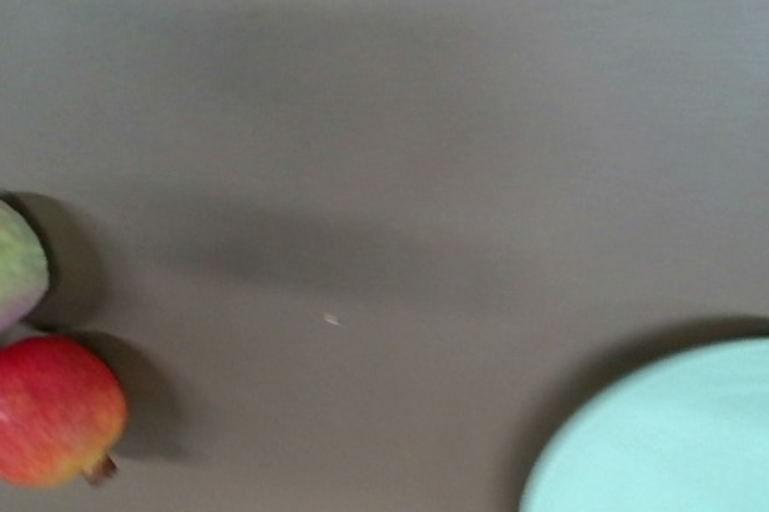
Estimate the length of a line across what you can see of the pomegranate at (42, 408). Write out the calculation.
Actual size ≈ 7.9 cm
Opposite edges: (28, 338), (58, 486)
Apparent size = √((58 - 28)² + (486 - 338)²) = 151 px
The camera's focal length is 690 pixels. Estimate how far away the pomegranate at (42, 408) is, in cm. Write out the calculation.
Depth = focal length · actual size / apparent size = 690 · 7.9 / 151 = 36.1 cm
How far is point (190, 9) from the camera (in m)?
0.31
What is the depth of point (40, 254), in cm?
34.9
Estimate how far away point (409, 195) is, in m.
0.33
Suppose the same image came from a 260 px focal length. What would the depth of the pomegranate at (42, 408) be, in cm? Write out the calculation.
Depth = focal length · actual size / apparent size = 260 · 7.9 / 151 = 13.6 cm
